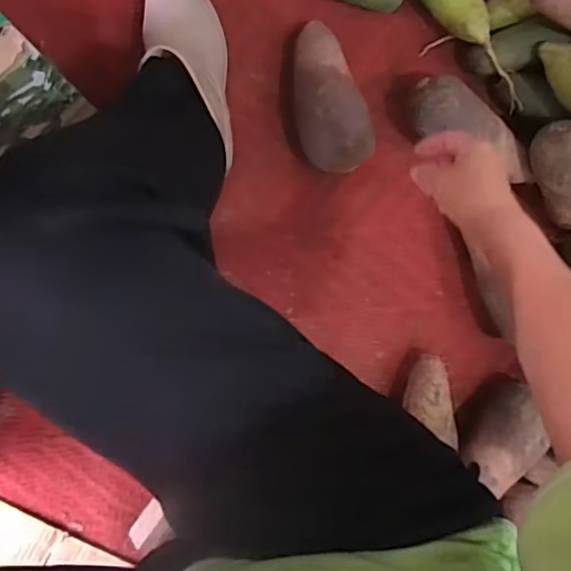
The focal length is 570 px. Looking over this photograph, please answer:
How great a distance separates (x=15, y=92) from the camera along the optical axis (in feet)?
1.183

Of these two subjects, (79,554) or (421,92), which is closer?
(421,92)

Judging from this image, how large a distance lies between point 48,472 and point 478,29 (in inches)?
28.30

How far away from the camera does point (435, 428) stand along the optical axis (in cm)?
68.1

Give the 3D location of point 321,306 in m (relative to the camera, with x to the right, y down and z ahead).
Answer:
(0.044, 0.021, 0.705)

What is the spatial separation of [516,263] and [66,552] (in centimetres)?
60.1

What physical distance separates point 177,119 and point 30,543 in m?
0.553

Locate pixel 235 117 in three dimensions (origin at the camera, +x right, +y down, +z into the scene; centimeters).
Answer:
(-5.8, -20.1, 65.3)

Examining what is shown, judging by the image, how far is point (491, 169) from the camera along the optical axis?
45.3 centimetres

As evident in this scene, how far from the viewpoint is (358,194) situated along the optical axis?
702 mm

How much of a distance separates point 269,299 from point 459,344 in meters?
0.248

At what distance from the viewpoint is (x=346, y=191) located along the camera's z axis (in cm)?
70.0

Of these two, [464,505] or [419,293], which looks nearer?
[464,505]

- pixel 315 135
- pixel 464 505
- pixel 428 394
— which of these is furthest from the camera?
pixel 428 394

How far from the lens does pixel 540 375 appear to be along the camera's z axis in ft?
1.232

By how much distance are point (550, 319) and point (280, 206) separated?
0.378 metres

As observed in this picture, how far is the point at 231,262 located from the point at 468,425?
35.7cm

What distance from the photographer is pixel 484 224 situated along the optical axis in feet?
1.441

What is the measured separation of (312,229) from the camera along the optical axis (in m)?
0.699

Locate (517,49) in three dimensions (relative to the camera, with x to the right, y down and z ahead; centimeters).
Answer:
(27.3, -27.9, 63.8)

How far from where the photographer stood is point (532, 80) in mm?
656

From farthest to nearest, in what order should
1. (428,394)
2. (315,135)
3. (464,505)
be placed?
(428,394) → (315,135) → (464,505)

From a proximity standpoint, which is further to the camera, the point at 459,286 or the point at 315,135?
the point at 459,286
